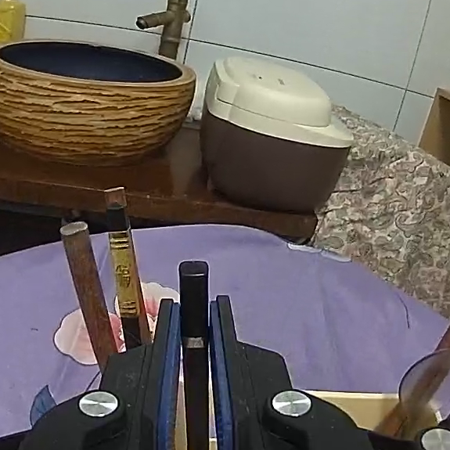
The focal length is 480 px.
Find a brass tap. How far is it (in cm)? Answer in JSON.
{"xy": [171, 25], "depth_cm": 95.3}
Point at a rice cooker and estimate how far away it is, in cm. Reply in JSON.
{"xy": [273, 135], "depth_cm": 64.6}
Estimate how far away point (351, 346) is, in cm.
44.5
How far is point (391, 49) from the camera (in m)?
1.117
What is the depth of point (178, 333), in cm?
10.7
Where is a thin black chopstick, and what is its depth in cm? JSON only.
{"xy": [192, 315], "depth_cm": 11.7}
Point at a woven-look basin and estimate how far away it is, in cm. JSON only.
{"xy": [89, 103], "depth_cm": 66.0}
